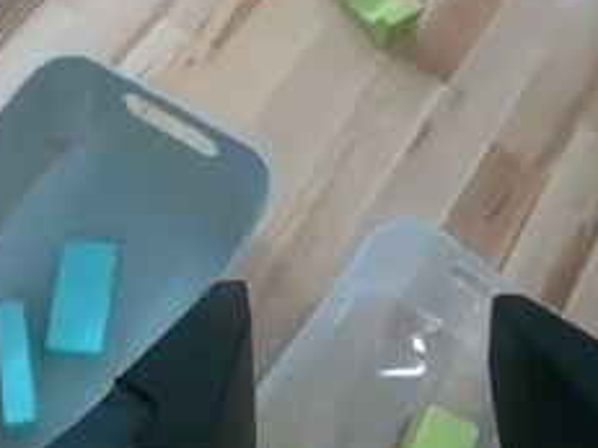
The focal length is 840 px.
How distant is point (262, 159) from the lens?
1.398 feet

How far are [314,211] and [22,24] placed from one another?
0.716 ft

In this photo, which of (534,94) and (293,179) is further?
(534,94)

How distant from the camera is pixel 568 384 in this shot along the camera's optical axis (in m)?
0.078

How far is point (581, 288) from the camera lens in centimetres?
50.9

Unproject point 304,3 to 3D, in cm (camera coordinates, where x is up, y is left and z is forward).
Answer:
(14.8, -0.4, 56.0)

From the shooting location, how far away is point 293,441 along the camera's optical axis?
458 millimetres

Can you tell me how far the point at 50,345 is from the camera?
1.460 feet

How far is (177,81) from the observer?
528 mm

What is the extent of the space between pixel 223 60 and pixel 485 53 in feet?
0.581

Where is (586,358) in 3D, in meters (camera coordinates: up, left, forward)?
(-0.013, -0.029, 0.083)

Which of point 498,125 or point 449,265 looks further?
point 498,125

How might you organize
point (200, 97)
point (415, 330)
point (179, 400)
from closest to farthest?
point (179, 400)
point (415, 330)
point (200, 97)

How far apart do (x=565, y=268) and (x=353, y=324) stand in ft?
0.458

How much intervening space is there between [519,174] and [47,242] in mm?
290

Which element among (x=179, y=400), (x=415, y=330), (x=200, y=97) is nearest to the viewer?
(x=179, y=400)

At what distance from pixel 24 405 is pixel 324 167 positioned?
219mm

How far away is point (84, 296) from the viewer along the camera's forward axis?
456mm

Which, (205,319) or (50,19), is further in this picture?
(50,19)

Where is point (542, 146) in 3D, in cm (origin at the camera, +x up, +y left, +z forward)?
(5.1, -16.0, 54.1)

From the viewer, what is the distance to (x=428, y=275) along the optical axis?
1.644ft

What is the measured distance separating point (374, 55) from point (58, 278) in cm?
24.6

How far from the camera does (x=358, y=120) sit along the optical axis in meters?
0.533
